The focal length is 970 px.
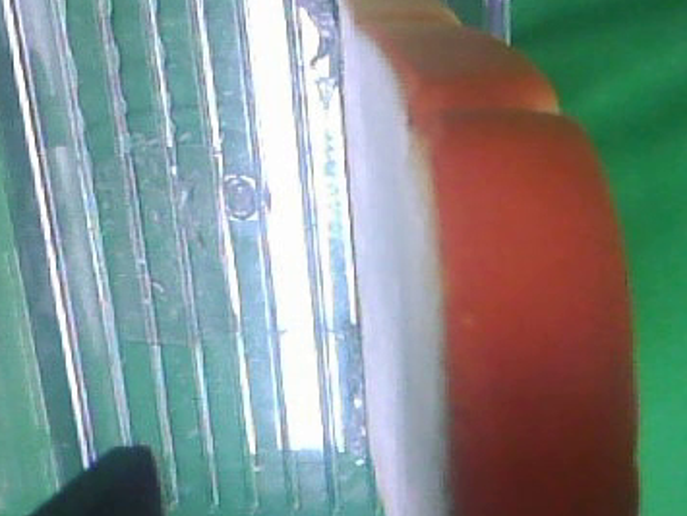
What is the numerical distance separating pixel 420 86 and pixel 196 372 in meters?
0.154

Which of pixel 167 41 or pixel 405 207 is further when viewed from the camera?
pixel 167 41

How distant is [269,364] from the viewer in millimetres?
247

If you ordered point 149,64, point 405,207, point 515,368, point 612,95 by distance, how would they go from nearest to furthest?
point 515,368
point 405,207
point 612,95
point 149,64

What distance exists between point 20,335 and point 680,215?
6.62 inches

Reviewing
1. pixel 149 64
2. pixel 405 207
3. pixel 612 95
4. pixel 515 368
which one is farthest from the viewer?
pixel 149 64

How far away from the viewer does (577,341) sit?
93 millimetres

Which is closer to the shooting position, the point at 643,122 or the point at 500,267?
the point at 500,267

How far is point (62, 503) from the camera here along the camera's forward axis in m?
0.103

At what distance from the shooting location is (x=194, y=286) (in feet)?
0.802

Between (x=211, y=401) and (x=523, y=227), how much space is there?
17.2 centimetres

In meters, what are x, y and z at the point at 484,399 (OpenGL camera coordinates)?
(0.014, -0.014, -0.092)

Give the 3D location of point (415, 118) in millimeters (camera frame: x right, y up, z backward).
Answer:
(8, 16, -108)

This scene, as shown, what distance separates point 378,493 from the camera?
0.824ft

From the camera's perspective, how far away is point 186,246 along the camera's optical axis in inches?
9.51

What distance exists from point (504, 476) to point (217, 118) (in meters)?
0.155

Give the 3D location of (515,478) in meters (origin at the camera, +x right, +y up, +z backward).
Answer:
(0.016, -0.021, -0.092)

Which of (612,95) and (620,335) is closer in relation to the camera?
(620,335)

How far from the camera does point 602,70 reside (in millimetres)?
207

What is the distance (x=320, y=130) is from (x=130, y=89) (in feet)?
0.150

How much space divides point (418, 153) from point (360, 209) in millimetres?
93

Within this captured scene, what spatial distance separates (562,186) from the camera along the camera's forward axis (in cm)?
9.7

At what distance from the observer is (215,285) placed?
0.243 m
